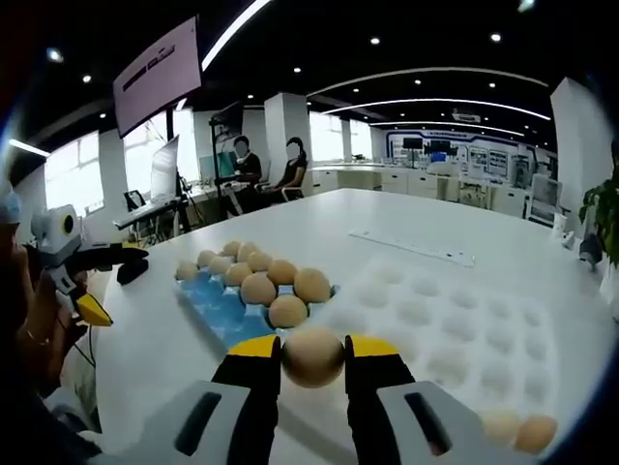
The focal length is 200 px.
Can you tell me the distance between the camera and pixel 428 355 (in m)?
0.133

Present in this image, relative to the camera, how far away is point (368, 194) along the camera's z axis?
3.189 ft

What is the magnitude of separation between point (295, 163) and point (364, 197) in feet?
5.561

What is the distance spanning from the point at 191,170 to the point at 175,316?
4715mm

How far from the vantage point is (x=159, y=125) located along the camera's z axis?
9.708ft

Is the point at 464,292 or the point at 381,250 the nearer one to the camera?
the point at 464,292

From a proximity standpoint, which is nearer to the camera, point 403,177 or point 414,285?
point 414,285

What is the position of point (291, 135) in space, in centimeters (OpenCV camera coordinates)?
(-47.6, -237.4, 416.5)

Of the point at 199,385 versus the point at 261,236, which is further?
the point at 261,236

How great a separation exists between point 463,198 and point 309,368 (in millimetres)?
5867

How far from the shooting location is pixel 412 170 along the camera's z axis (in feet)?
7.664

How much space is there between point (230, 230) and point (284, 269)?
41.1 cm

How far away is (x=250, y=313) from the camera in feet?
0.654

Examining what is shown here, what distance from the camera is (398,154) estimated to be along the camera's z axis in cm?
604.1

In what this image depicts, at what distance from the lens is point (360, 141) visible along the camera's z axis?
606.5cm

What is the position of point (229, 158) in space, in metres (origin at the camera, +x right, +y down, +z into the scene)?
(-0.768, -0.759, 1.673)

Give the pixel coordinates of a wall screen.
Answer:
[155,77]

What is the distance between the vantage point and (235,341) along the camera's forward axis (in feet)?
0.562
